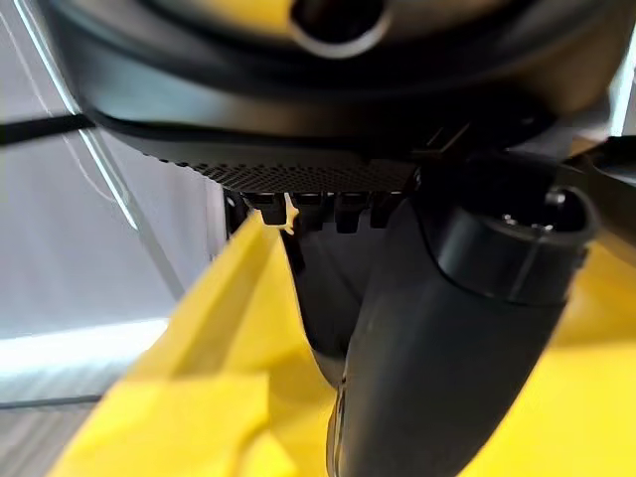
[request] Has the spot at pixel 460,71 got more than 0.073 metres of space between it and the camera?
[reply] No.
[request] Work out which of the spot at pixel 180,74 and the spot at pixel 281,429 is closer to the camera.
[reply] The spot at pixel 180,74, by the look of it.
[request] distance the spot at pixel 379,35 and the spot at pixel 460,71
[reply] 0.014 metres
[request] Distance of the spot at pixel 493,427 from the lens?
[reply] The spot at pixel 493,427 sits about 0.064 metres away.
[request] How much distance separates the camera from the spot at pixel 359,173?
[reply] Close to 0.071 metres.
